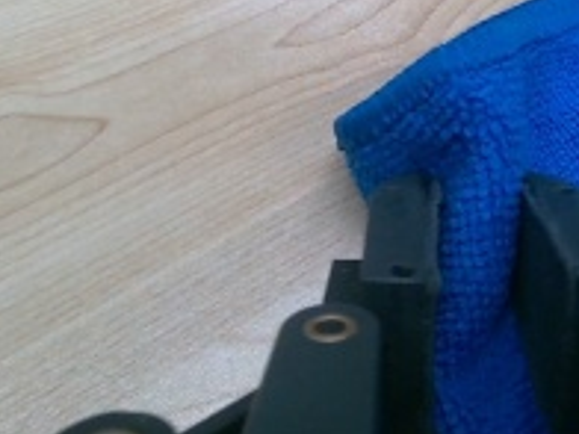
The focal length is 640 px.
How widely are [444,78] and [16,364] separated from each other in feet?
0.261

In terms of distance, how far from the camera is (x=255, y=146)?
0.125 metres

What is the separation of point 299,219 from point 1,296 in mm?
50

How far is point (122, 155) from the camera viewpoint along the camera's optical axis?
126 millimetres

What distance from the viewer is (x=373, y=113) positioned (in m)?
0.096

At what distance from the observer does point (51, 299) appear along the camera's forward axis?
114mm

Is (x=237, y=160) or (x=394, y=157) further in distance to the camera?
(x=237, y=160)

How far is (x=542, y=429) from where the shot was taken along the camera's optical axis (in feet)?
0.264

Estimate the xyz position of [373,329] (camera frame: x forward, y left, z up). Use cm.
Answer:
(6.8, -0.9, -1.2)

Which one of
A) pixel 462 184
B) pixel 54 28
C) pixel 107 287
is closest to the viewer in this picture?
pixel 462 184

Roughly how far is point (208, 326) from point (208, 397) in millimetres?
11

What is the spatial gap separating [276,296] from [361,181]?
0.98 inches

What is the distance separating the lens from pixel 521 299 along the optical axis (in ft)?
0.280

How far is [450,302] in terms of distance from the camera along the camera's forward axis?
3.36 inches

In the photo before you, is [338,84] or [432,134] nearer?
[432,134]

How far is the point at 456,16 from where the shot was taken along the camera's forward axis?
0.138 m

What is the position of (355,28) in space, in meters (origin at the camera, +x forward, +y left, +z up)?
(0.138, -0.015, 0.041)

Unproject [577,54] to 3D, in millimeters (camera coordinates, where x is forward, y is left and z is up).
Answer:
(115, -55, 31)

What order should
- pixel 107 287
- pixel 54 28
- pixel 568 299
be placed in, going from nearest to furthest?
pixel 568 299 < pixel 107 287 < pixel 54 28

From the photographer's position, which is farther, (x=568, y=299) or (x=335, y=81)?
(x=335, y=81)

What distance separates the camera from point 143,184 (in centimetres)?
12.3

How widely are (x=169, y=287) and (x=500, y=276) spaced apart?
2.20 inches

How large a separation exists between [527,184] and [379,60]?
0.180 ft
